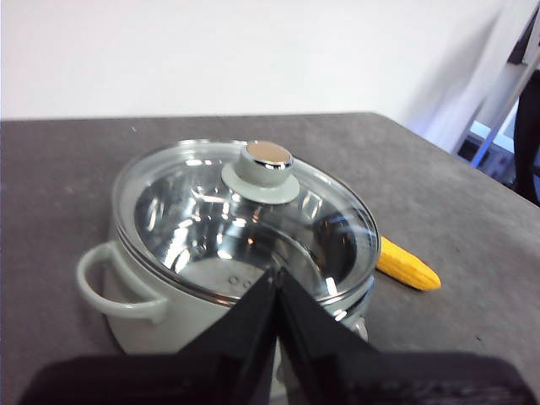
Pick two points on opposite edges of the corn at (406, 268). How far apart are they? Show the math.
Physical size ≈ 4.1 cm
Edges: (399, 281), (415, 255)
Size in pixels = √((415 − 399)² + (281 − 255)²) = 31 px
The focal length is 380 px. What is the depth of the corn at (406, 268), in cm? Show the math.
Distance from the camera = focal length × physical size / size in pixels = 380 × 4.1 / 31 = 50.3 cm
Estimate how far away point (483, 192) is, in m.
0.854
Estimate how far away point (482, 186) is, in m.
0.881
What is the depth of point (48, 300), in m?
0.372
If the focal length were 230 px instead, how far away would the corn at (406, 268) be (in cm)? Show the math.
Distance from the camera = focal length × physical size / size in pixels = 230 × 4.1 / 31 = 30.4 cm
